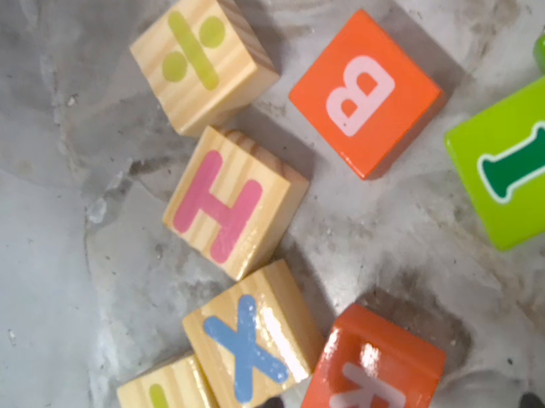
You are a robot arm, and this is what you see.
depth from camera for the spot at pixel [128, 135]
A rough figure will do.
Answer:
16 cm
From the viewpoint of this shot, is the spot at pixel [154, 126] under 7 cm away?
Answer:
no
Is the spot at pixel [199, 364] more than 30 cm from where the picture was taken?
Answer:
no
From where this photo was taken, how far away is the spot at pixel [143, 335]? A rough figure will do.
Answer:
16 cm
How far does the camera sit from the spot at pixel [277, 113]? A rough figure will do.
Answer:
14 cm
